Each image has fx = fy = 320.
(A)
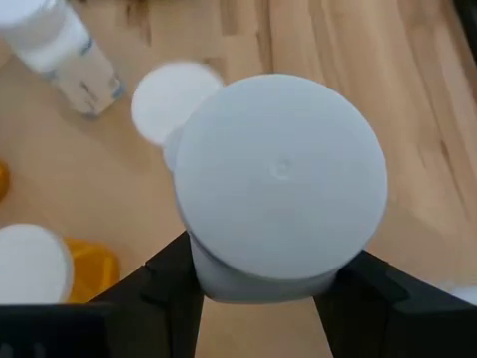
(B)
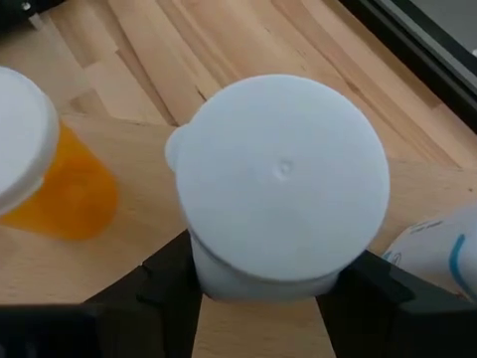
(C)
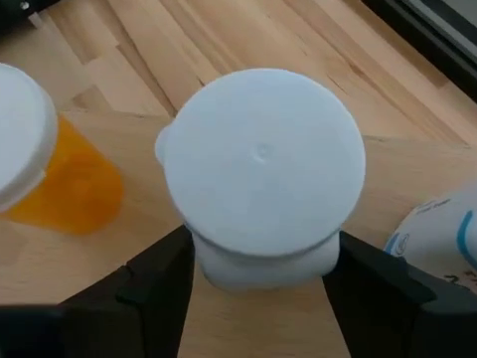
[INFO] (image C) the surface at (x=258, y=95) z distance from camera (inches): 3
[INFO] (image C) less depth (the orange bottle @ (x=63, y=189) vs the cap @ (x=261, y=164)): cap
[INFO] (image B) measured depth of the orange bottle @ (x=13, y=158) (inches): 3
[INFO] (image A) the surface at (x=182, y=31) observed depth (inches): 16
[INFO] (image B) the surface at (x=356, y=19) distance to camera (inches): 15
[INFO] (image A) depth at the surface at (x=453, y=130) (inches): 14
